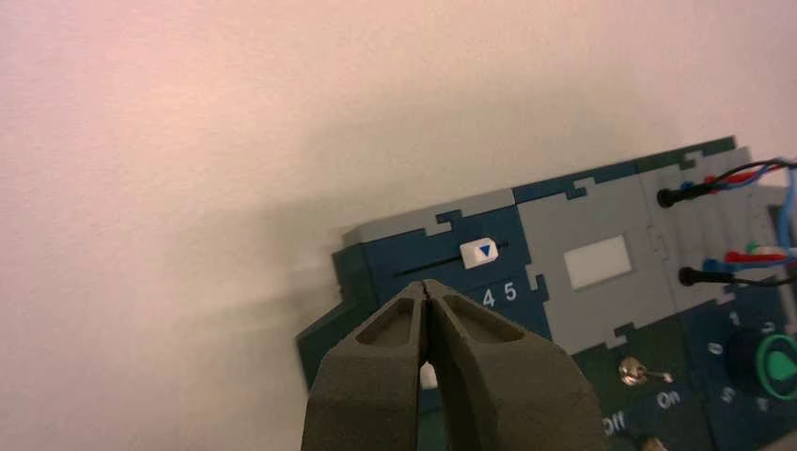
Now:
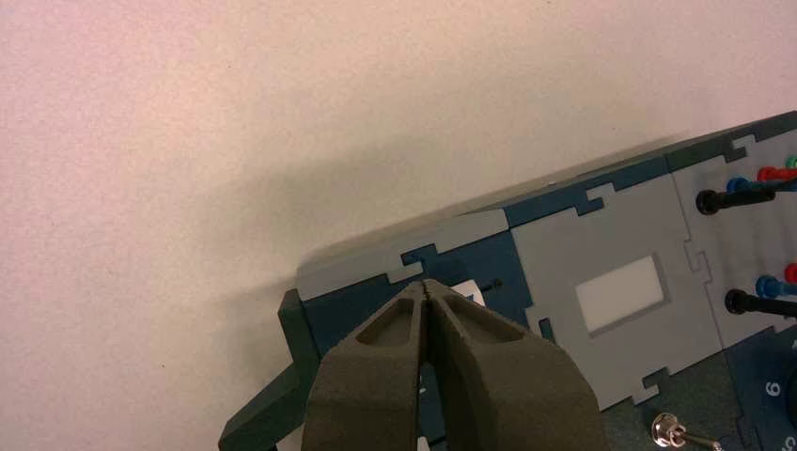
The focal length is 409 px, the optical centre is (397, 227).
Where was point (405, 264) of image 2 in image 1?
[438, 222]
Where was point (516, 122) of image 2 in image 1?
[518, 135]
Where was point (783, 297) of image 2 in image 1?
[722, 274]
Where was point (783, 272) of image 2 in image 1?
[723, 257]
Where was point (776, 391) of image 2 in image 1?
[719, 350]
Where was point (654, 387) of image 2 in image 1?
[623, 337]
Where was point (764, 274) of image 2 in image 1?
[708, 257]
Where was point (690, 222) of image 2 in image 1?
[652, 212]
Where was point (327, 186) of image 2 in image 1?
[366, 174]
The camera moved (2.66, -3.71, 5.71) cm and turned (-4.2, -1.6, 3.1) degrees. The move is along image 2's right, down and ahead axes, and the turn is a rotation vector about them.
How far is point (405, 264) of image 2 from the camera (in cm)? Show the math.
Same point in image 1: (438, 222)
Lens distortion: small
Corrected for the turn = (438, 222) rotated by (4.2, 1.6, -3.1) degrees = (449, 189)
Shift in y = 189 - 264 = -75 px
Pixels from centre = 189 - 227 = -38 px
Depth = (focal length * move down - pixels from centre * move ahead) / shift = (409 * (-3.71) - (-38) * 5.71) / (-75) = (-1517.39 - (-216.98)) / (-75) = -1300.41 / (-75) = 17.3 cm
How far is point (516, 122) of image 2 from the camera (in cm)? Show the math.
Same point in image 1: (518, 135)
Lens distortion: small
Corrected for the turn = (518, 135) rotated by (4.2, 1.6, -3.1) degrees = (527, 95)
Shift in y = 95 - 122 = -27 px
Pixels from centre = 95 - 227 = -132 px
Depth = (focal length * move down - pixels from centre * move ahead) / shift = (409 * (-3.71) - (-132) * 5.71) / (-27) = (-1517.39 - (-753.72)) / (-27) = -763.67 / (-27) = 28.3 cm
